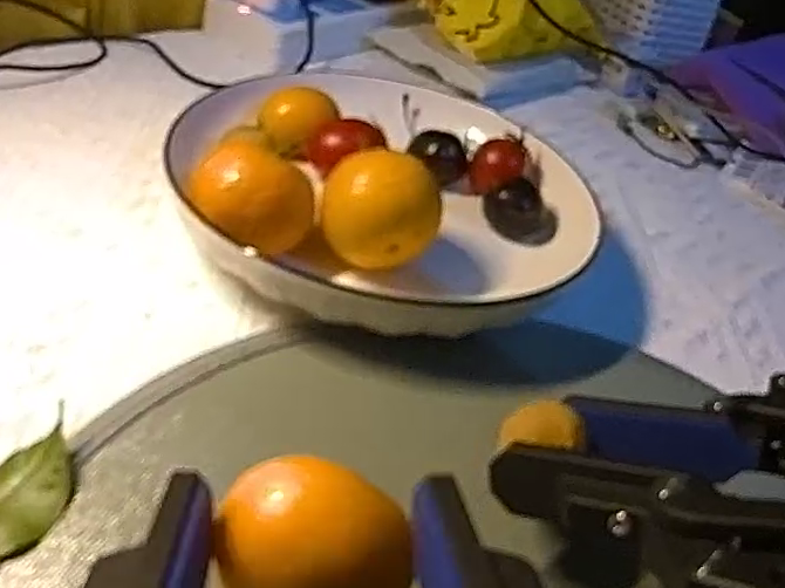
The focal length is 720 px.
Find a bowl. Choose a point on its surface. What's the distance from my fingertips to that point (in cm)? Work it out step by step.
Where the fingertips would meet: pixel (305, 504), depth ≈ 13.1 cm
Bowl: pixel (444, 305), depth ≈ 21.7 cm
Forward = object depth − fingertip depth = 21.7 − 13.1 = 8.6 cm
Right of the fingertips ≈ 4.2 cm
Down from the fingertips ≈ -3.9 cm
Distance = √(forward² + right² + down²) = √(8.6² + 4.2² + (-3.9)²) = 10.3 cm
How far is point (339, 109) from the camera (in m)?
0.34
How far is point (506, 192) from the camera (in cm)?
28.4
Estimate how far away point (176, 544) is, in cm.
10.0
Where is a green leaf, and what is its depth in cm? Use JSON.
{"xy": [8, 511], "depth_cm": 17.1}
